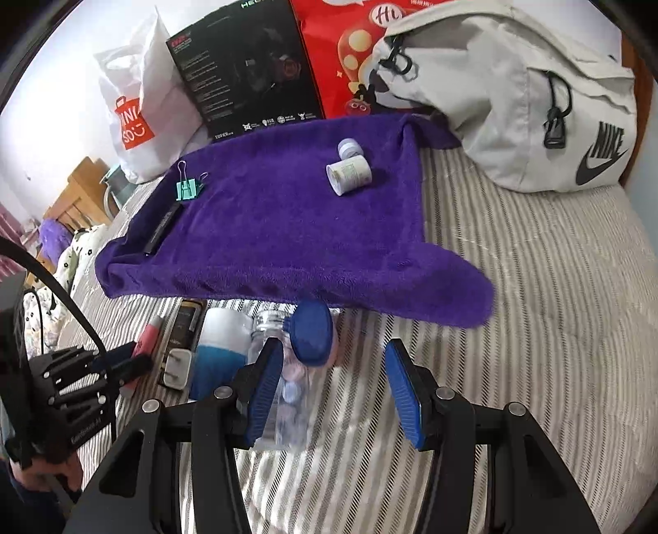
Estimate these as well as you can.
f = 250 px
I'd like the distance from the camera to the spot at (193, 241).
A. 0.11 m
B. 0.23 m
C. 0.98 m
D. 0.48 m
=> B.
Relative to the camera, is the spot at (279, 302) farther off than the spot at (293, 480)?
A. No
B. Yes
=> B.
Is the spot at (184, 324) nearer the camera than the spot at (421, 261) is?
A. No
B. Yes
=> A.
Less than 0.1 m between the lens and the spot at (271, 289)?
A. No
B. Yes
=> A.
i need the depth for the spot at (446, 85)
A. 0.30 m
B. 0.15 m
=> B.
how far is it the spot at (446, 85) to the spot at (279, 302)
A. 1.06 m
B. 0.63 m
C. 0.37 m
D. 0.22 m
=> D.
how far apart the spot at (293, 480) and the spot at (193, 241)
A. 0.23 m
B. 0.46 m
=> A.
